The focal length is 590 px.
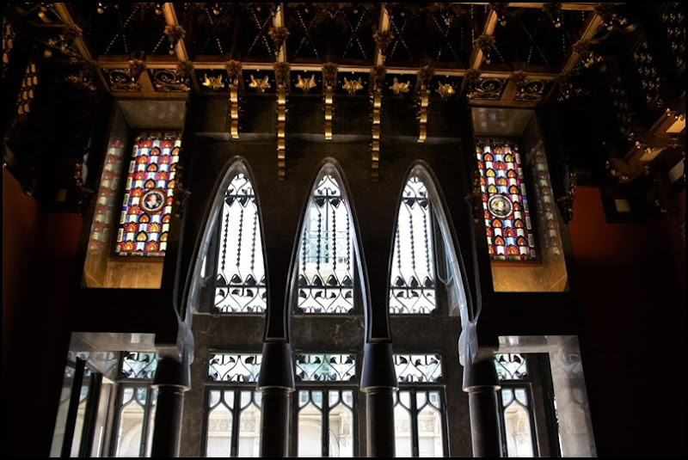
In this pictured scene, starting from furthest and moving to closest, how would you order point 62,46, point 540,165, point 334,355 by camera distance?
point 334,355, point 540,165, point 62,46

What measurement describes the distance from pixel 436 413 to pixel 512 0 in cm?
634

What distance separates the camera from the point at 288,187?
748 centimetres

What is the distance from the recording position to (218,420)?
30.6 feet

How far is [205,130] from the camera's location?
752cm

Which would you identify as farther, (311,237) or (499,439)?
(311,237)

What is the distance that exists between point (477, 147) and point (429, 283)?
309 centimetres

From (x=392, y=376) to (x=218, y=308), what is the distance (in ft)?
14.0

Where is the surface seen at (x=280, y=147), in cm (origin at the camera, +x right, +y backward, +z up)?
(-79, -734, 103)

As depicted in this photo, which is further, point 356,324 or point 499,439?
point 356,324

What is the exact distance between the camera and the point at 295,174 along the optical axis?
24.7ft

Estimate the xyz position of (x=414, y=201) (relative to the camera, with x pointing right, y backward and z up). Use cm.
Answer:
(132, -1112, 54)

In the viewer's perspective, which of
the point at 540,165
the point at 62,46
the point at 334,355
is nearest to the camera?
the point at 62,46

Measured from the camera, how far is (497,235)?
7.77 meters

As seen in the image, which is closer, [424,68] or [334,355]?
[424,68]

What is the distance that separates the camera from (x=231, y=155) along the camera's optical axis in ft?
24.8

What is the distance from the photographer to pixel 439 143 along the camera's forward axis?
772 centimetres

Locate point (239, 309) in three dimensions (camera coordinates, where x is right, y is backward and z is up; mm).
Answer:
(-1773, -10000, -1357)

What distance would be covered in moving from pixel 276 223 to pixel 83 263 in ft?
7.42

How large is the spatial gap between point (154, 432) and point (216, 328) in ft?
11.4

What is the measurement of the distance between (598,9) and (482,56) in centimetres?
128

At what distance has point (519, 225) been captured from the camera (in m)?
7.84

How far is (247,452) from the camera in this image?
9.26 meters
